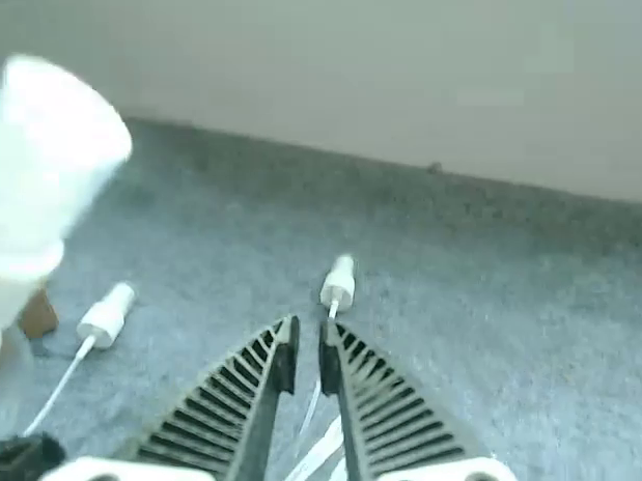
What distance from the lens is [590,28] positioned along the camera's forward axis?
35.8cm

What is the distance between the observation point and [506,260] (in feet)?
1.24

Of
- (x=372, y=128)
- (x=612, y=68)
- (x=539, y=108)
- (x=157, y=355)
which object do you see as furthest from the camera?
(x=372, y=128)

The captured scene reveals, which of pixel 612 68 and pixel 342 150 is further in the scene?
pixel 342 150

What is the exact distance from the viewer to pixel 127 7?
44.2 centimetres

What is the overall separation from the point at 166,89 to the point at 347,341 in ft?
1.46

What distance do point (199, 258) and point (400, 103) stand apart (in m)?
0.23

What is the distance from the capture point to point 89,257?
358 mm

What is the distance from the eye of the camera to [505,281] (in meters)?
0.36

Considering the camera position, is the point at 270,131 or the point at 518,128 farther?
the point at 270,131

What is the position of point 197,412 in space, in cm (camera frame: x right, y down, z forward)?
(-2.3, 3.1, 8.7)

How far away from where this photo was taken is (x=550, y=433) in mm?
271

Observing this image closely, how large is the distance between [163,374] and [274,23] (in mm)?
309

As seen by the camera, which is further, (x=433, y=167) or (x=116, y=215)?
(x=433, y=167)

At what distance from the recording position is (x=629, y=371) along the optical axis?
30.4 centimetres

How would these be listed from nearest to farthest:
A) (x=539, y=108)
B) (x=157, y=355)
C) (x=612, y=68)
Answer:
(x=157, y=355) < (x=612, y=68) < (x=539, y=108)

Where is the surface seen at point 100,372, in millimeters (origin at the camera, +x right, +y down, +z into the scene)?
(-133, 79, 287)

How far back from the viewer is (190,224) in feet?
1.28

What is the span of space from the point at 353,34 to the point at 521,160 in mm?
196

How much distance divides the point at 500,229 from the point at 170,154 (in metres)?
0.32

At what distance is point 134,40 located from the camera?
46.2cm

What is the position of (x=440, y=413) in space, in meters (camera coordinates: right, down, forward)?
(0.022, 0.032, 0.086)

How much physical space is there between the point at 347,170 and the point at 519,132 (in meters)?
0.16
